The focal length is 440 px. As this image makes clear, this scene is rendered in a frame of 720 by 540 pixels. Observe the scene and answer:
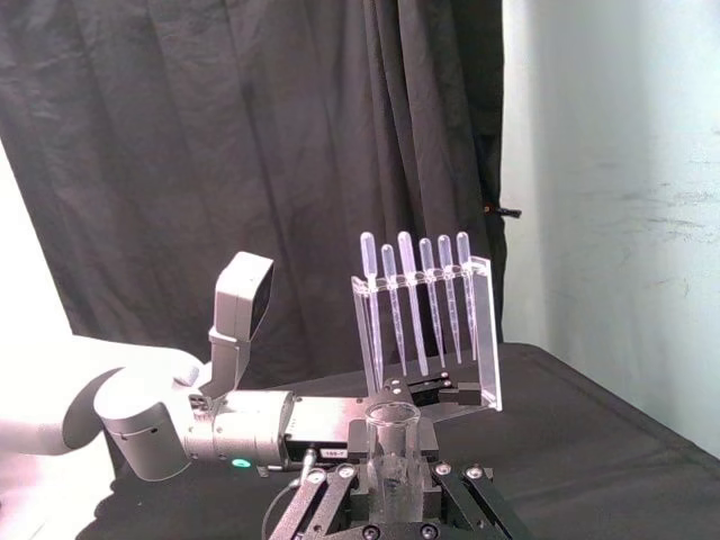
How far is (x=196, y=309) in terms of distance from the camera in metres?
1.168

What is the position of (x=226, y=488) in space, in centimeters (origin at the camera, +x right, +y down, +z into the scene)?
(-15.4, 23.7, 49.3)

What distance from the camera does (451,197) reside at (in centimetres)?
84.1

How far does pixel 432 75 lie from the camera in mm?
809

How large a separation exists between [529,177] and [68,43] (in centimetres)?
118.3

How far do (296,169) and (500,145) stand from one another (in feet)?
1.671

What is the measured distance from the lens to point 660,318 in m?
0.809

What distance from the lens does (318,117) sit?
1.109m

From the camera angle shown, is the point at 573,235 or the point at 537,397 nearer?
the point at 537,397

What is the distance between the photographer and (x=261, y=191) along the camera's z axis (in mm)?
1132

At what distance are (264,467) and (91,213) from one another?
1.026 meters

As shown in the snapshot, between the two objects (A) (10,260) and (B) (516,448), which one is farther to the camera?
(A) (10,260)

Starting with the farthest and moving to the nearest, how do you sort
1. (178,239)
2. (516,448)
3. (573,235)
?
(178,239) → (573,235) → (516,448)

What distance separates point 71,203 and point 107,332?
1.119 ft

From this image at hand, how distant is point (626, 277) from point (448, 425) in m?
0.569

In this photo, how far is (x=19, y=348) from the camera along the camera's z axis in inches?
14.83

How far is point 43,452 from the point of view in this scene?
35.3cm

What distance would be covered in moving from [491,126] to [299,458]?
0.948m

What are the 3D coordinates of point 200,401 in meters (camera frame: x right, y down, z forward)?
(-0.120, 0.091, 0.324)

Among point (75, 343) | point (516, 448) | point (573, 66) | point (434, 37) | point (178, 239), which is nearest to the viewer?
point (75, 343)

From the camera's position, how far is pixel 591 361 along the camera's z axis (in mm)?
1051

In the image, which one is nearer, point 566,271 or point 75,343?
point 75,343

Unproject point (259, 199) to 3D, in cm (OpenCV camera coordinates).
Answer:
(-27.0, -19.9, 113.4)
